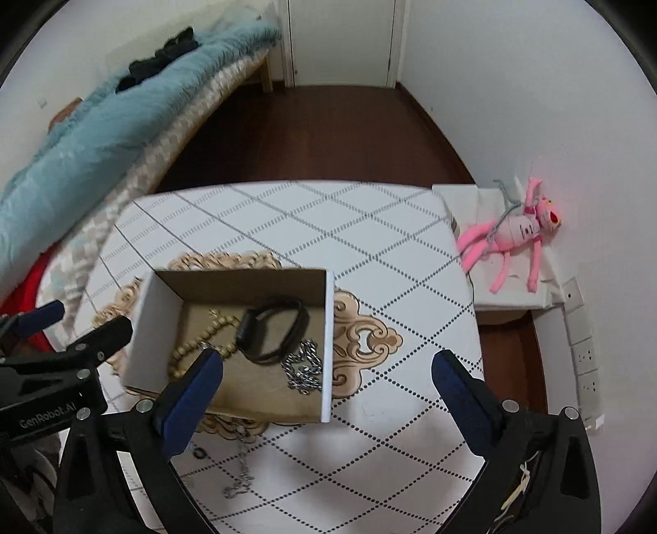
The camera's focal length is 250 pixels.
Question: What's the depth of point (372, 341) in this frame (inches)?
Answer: About 9.6in from the camera.

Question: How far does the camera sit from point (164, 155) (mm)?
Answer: Somewhere near 489mm.

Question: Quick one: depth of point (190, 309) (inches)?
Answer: I'd say 10.1in.

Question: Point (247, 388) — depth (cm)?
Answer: Looks like 22.0cm.

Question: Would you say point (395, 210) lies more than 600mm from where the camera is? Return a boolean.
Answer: False

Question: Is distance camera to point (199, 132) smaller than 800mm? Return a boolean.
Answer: False

